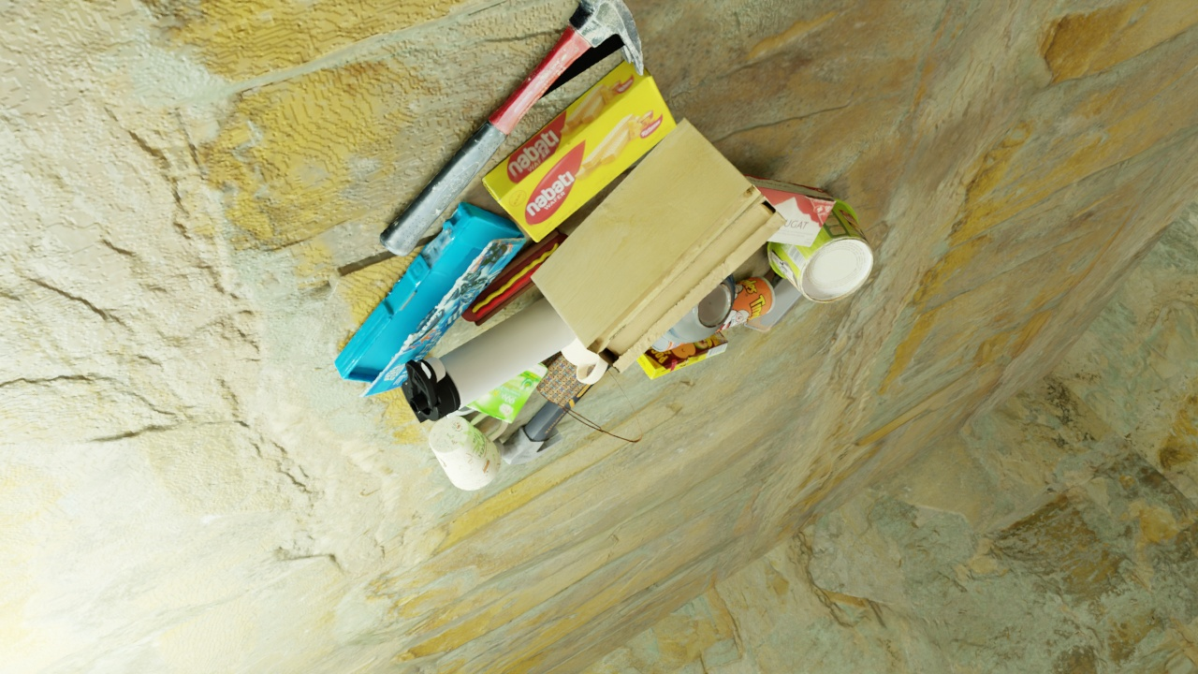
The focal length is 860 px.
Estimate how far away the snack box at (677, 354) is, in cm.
134.1
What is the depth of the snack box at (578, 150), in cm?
89.9
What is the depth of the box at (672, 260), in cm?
95.5
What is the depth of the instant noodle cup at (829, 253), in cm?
127.8
